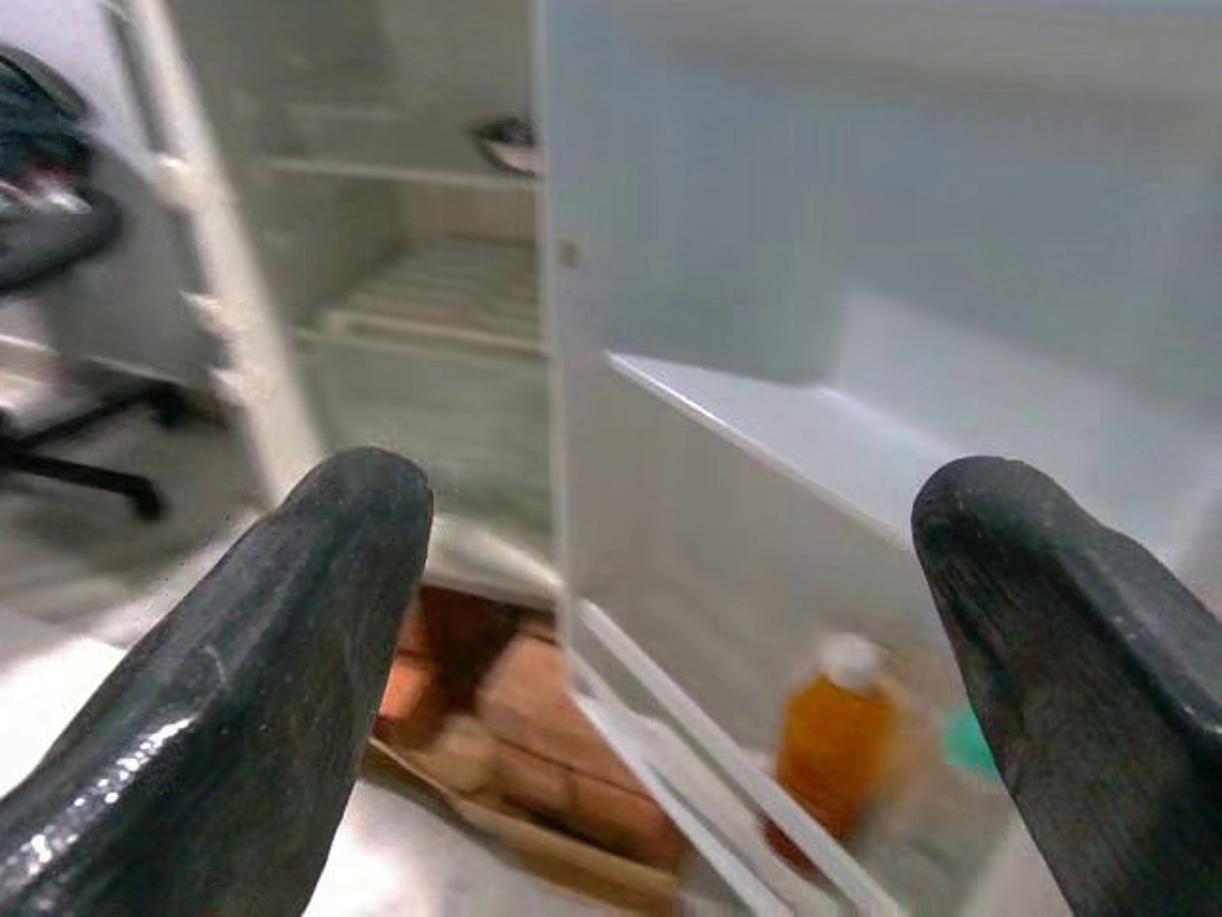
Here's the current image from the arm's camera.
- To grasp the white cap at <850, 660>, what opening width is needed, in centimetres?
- About 3.7 cm
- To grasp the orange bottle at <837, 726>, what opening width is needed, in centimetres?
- About 5.9 cm
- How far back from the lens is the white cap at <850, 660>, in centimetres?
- About 40.9 cm
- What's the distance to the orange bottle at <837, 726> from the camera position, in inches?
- About 16.7 in
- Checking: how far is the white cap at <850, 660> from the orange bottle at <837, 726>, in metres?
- About 0.044 m
